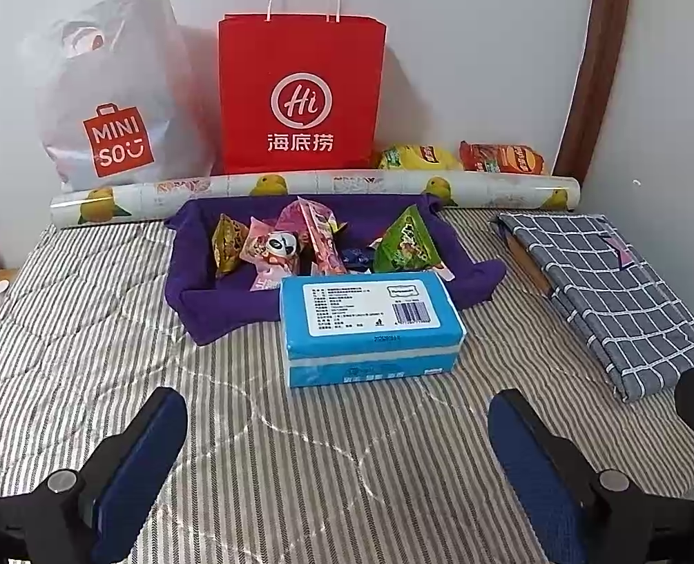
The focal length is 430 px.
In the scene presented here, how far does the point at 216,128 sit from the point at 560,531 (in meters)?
0.677

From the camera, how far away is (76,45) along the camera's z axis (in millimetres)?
387

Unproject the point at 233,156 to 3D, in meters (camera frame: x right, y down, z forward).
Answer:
(-0.167, -0.185, 0.590)

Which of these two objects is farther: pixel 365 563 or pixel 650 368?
pixel 650 368

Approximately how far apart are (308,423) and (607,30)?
0.858 m

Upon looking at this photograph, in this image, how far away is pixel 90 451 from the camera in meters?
0.285

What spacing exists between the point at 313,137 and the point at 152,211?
0.253 meters

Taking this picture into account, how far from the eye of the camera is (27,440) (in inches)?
10.87

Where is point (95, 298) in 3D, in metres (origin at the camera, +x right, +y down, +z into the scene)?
(-0.291, 0.020, 0.431)

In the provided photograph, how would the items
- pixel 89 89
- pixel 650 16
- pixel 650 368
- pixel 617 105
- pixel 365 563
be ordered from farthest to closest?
pixel 617 105 → pixel 650 16 → pixel 89 89 → pixel 650 368 → pixel 365 563

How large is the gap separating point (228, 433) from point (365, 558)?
0.148 m

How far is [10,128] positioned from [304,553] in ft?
2.601

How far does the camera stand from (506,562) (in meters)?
0.249

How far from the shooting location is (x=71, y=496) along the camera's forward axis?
6.2 centimetres

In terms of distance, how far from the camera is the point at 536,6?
1.991ft

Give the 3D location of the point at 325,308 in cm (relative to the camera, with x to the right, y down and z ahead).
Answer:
(-1.8, 2.3, 36.5)

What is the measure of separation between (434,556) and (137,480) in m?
0.260

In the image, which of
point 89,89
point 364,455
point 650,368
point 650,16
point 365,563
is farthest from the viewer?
point 650,16

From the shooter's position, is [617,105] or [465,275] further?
[617,105]

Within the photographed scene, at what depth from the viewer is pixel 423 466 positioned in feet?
1.035

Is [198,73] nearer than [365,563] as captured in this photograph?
No

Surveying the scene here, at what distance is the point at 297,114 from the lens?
564mm

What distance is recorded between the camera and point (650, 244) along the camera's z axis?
0.644 metres
